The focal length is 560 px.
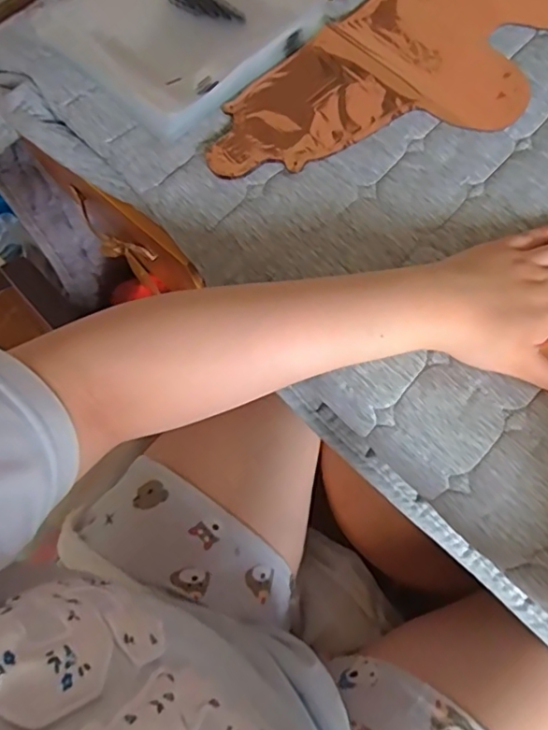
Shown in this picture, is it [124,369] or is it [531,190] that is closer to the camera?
[124,369]

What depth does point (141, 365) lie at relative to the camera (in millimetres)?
357

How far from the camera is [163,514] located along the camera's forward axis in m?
0.569

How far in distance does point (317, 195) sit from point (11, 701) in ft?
1.157

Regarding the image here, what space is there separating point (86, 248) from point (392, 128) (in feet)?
1.556

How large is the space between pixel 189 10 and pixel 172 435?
442mm

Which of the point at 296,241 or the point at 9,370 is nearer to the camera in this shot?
the point at 9,370

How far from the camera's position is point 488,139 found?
0.439 meters

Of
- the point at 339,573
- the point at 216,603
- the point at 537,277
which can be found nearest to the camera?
the point at 537,277

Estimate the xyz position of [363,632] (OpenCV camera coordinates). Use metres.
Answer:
(0.098, 0.276, 0.641)

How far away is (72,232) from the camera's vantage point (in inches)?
29.03

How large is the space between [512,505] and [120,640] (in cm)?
24.3

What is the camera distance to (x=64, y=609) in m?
0.313

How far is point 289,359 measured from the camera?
363 millimetres

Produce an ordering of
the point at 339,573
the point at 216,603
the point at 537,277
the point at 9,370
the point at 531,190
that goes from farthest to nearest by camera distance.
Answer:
1. the point at 339,573
2. the point at 216,603
3. the point at 531,190
4. the point at 537,277
5. the point at 9,370

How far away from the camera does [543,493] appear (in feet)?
1.173

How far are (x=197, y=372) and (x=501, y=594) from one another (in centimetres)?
36.8

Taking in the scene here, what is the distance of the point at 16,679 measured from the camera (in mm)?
264

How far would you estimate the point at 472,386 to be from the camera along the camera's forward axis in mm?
380

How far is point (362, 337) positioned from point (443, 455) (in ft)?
0.344

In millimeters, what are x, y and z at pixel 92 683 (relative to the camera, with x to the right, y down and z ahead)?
(-81, 142, 293)

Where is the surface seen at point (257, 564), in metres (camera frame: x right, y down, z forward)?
(-0.013, 0.187, 0.584)
